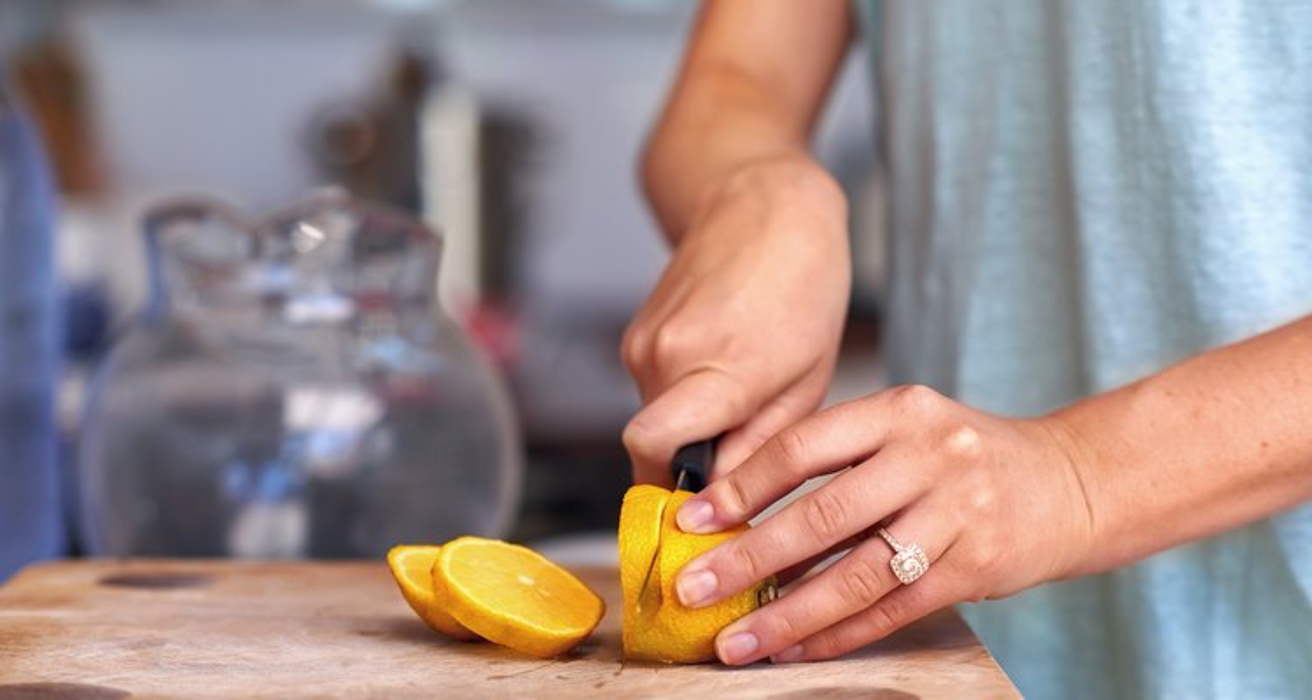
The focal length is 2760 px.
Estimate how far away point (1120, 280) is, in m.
1.077
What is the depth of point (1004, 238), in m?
1.133
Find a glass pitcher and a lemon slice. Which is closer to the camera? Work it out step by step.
Glass pitcher: pixel (294, 394), depth ≈ 111.3 cm
Lemon slice: pixel (515, 595), depth ≈ 92.5 cm
Compare the depths: 92.5 < 111.3
Closer: lemon slice
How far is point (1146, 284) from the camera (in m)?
1.071
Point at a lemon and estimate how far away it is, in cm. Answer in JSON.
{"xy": [660, 599], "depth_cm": 89.6}
